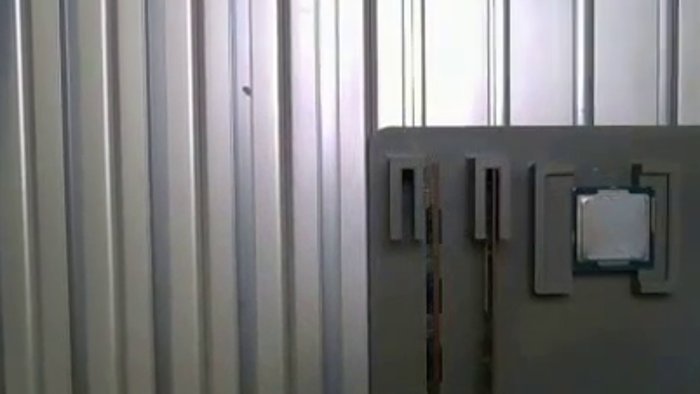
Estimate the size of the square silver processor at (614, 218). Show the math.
True size ≈ 3.4 cm
Edges: (614, 189), (614, 267)
Apparent size = 267 − 189 = 78 px
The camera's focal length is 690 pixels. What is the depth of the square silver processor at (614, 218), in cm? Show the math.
Depth = focal length × true size / apparent size = 690 × 3.4 / 78 = 30.1 cm
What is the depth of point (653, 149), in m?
0.311
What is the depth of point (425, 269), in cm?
31.3
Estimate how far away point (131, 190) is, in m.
0.318
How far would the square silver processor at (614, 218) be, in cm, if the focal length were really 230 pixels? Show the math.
Depth = focal length × true size / apparent size = 230 × 3.4 / 78 = 10.0 cm
